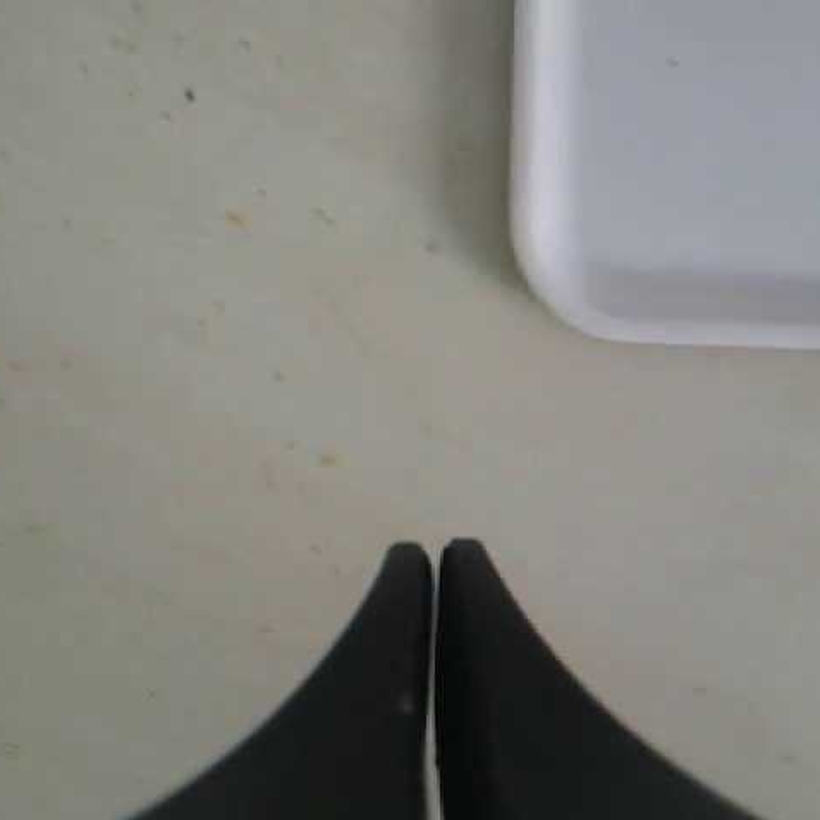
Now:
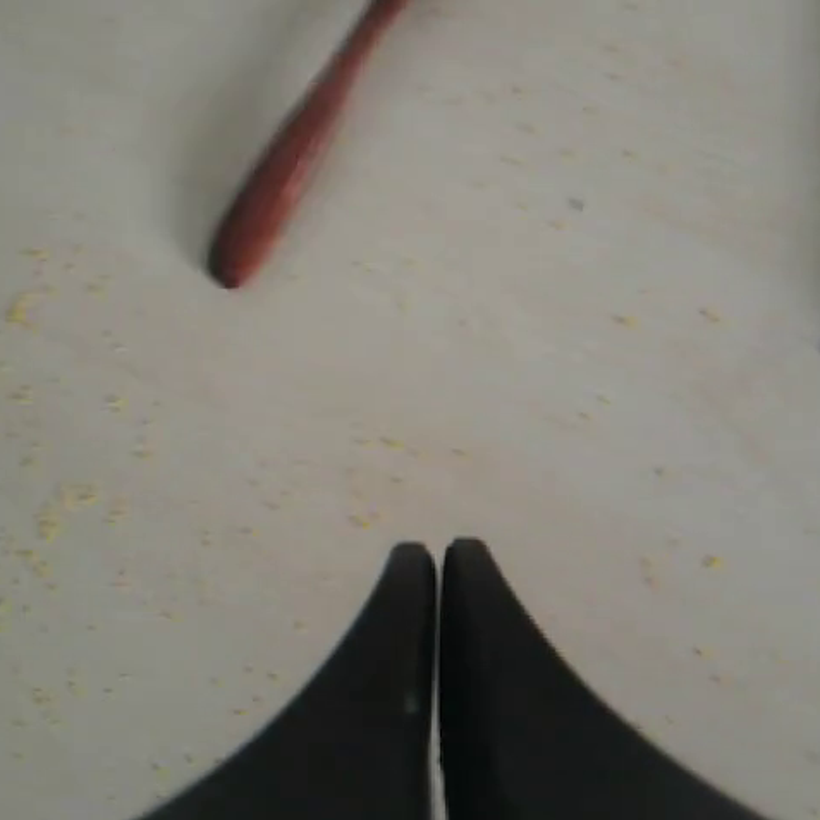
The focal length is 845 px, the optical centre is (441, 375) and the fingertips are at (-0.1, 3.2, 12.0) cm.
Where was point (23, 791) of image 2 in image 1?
out of view
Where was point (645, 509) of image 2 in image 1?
[265, 414]
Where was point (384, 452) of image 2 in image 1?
out of view
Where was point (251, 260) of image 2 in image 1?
out of view
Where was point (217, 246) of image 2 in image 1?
out of view
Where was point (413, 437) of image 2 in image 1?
[15, 348]
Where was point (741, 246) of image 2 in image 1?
[358, 146]
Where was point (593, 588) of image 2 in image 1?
[215, 498]
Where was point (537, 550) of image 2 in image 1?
[157, 465]
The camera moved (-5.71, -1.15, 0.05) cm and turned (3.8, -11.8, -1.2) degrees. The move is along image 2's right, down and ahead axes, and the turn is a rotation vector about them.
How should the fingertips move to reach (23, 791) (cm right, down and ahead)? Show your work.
In image 1: out of view, so can't triangulate
Depth by eye ~ 26.1 cm
Right of the camera ~ -12.8 cm
Down from the camera ~ 12.7 cm
From the fingertips = (right, down, depth) - fingertips = (-12.8, 12.7, 26.1) - (-0.1, 3.2, 12.0) = (-12.7, 9.5, 14.1) cm
Would the fingertips close on that exact spot? no
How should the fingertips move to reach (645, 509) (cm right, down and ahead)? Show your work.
In image 1: (265, 414)
Lens distortion: small
Without the rotation = (265, 414) rotated by (-3.8, 11.8, 1.2) degrees = (440, 467)
Disparity in x = 440 - 645 = -205 px
Pixels from centre = 440 - 441 = -1 px
Depth = (focal length * move right - pixels from centre * move ahead) / disparity = (845 * (-5.71) - (-1) * 0.05) / (-205) = (-4824.95 - (-0.05)) / (-205) = -4824.9 / (-205) = 23.5 cm
Right of the camera = (x - centre x) * depth / focal length = (645 - 441) * 23.5 / 845 = 5.7 cm
Down from the camera = (y - centre y) * depth / focal length = (509 - 375) * 23.5 / 845 = 3.7 cm
From the fingertips = (right, down, depth) - fingertips = (5.7, 3.7, 23.5) - (-0.1, 3.2, 12.0) = (5.8, 0.5, 11.5) cm
Would the fingertips close on that exact spot? no
